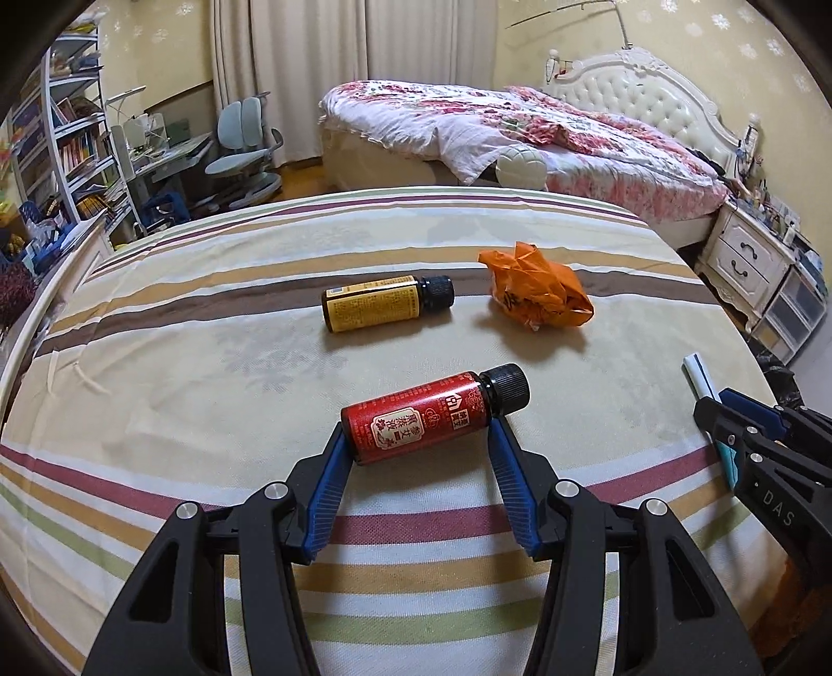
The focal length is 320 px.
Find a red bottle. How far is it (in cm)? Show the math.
Pixel: (391, 426)
Edge pixels: (429, 383), (445, 440)
Size in the image = √((445 - 429)² + (440 - 383)²) = 59 px
True size ≈ 2.1 cm
Depth = focal length × true size / size in the image = 320 × 2.1 / 59 = 11.4 cm
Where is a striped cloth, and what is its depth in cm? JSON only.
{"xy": [192, 369], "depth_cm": 15.6}
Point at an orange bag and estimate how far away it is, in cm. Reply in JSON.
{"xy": [538, 291], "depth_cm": 14.8}
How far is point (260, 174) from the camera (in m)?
1.926
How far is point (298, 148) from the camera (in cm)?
215.2
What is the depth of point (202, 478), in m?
0.114
